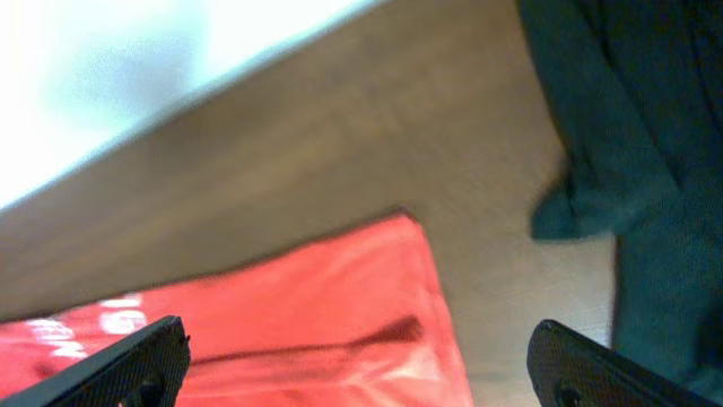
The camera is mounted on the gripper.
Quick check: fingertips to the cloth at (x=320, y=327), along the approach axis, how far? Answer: 0.228 m along the approach axis.
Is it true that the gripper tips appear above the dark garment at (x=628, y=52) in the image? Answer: No.
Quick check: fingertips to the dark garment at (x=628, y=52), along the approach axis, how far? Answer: 0.276 m along the approach axis.
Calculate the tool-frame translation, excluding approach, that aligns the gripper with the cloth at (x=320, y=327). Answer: You'd move 0.042 m to the left and 0.212 m down.
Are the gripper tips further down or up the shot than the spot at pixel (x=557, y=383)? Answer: The gripper tips are further up in the shot.
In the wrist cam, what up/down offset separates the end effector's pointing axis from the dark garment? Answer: Nudge it 0.058 m up.
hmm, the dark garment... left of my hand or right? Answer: Hmm, right.
